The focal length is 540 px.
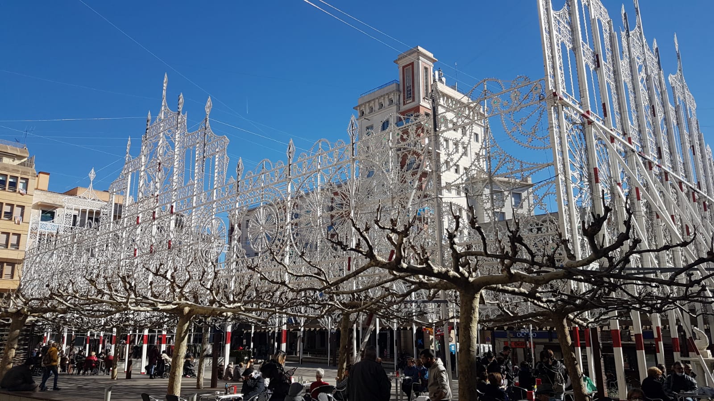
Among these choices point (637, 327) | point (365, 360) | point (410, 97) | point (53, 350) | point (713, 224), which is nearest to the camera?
point (365, 360)

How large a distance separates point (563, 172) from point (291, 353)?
48151 mm

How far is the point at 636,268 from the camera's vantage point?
896 centimetres

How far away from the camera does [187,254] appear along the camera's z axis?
75.4 feet

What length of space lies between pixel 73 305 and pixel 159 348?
25628 mm

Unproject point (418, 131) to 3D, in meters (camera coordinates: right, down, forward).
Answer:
(1.92, -2.17, 16.88)

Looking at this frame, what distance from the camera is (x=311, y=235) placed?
1880cm

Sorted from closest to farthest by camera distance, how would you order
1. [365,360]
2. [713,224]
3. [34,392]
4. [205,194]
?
1. [365,360]
2. [34,392]
3. [205,194]
4. [713,224]

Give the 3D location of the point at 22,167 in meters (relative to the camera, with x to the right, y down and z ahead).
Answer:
(-28.16, -2.80, 45.56)

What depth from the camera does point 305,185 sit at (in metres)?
19.1

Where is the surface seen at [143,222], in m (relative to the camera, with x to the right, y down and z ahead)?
(-10.42, 1.08, 26.44)

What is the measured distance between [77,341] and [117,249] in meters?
29.0

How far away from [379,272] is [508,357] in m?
7.83

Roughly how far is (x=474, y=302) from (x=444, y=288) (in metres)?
0.70

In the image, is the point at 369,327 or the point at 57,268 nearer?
the point at 369,327

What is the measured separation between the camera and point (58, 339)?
45.9 meters

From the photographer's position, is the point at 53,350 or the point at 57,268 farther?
the point at 57,268

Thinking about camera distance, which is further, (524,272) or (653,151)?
(653,151)

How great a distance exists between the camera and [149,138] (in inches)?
1116

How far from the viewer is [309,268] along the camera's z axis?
1838 centimetres

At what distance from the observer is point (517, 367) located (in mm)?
26000

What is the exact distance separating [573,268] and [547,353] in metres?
8.99

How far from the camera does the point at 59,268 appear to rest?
109 ft
